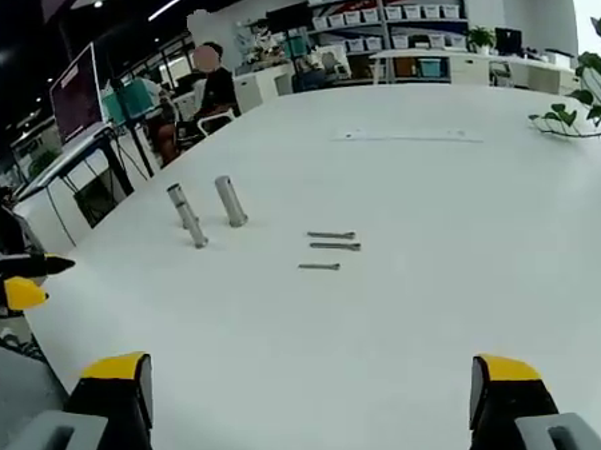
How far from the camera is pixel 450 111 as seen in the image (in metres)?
0.565

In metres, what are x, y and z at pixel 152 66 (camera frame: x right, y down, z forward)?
(-3.034, -3.336, 4.608)

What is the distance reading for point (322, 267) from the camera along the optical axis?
264 millimetres

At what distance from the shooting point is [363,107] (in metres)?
0.698

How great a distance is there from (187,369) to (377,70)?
339.1cm

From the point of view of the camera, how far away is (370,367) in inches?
6.78

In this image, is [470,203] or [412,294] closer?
[412,294]

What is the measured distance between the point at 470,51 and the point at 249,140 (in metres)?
3.394

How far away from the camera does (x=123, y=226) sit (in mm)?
460

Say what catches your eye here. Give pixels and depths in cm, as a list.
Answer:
- cotter pins [330, 246]: 28.6 cm

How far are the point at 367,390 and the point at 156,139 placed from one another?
243.1 cm

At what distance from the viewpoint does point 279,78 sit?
3672 millimetres

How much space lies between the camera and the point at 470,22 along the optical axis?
3.340 meters

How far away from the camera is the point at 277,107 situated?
940mm

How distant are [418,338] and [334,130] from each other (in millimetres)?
491

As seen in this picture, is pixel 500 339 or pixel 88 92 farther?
pixel 88 92

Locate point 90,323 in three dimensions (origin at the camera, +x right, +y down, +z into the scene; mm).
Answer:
(-262, 121, 264)

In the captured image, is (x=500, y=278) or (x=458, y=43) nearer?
(x=500, y=278)
